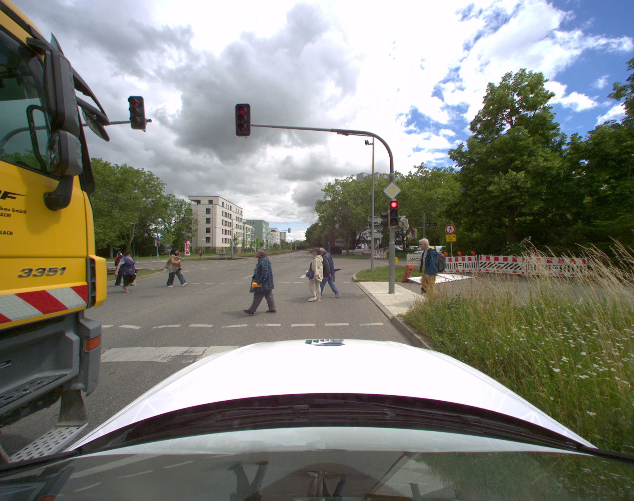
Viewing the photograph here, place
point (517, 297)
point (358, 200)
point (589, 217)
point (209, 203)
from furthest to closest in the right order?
point (209, 203), point (358, 200), point (589, 217), point (517, 297)

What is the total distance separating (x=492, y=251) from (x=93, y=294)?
2005cm

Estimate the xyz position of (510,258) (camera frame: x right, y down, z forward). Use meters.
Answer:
(10.34, 0.50, 13.00)

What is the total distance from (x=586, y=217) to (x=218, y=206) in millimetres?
76763

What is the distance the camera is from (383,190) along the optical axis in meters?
7.62

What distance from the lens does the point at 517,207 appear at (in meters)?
13.7

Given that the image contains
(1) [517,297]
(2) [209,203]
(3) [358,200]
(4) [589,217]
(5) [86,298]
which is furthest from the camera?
(2) [209,203]

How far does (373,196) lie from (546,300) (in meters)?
11.5

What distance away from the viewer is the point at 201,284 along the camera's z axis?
10.7 m

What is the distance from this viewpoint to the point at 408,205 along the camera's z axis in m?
33.9

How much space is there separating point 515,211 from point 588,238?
360 centimetres

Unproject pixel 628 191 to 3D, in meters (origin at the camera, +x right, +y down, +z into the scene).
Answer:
(13.14, -2.42, 10.14)

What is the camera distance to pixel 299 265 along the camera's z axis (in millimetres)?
22589

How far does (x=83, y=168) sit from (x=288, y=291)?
7455mm

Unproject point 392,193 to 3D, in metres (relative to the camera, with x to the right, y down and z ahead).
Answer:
(2.37, -1.83, 7.87)

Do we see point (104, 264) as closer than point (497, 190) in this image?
Yes

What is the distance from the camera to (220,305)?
6.68m

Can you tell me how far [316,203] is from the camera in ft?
149

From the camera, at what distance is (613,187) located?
11989 millimetres

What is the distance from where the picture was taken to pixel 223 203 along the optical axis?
77273mm

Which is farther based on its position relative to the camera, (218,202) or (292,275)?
(218,202)

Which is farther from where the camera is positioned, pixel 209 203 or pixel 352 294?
pixel 209 203

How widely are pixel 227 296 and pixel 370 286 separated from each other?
5291mm
